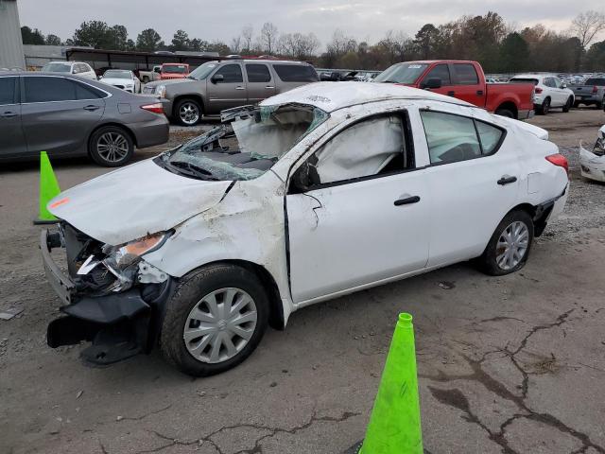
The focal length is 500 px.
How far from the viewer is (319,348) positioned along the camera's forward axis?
3.40 metres

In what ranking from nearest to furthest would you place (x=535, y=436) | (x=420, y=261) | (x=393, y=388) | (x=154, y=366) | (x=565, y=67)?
(x=393, y=388) < (x=535, y=436) < (x=154, y=366) < (x=420, y=261) < (x=565, y=67)

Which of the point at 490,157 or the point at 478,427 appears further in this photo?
the point at 490,157

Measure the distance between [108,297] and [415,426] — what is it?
5.67ft

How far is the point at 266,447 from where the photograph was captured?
8.14 ft

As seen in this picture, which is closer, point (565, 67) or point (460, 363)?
point (460, 363)

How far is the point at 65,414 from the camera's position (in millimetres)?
2729

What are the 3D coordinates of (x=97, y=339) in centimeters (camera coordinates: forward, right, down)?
(275, -113, 62)

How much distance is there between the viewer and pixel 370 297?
13.5ft

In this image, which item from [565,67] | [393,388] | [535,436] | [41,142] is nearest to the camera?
[393,388]

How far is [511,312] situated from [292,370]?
191 cm

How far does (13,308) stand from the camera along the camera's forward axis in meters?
3.83

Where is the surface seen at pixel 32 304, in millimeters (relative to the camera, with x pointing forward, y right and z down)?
(3896, -2115, 604)

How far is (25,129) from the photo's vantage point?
26.0ft

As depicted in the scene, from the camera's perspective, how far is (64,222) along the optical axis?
3.28 meters

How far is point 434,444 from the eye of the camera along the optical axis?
2.52 metres

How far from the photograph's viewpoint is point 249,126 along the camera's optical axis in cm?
423

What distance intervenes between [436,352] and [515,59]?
66.4 metres

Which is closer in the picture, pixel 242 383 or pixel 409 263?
pixel 242 383

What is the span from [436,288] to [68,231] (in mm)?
2954

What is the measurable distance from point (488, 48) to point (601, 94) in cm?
4299

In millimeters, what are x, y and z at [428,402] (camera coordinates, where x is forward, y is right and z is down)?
(2838, 720, 1001)

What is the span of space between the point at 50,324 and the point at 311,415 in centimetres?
150
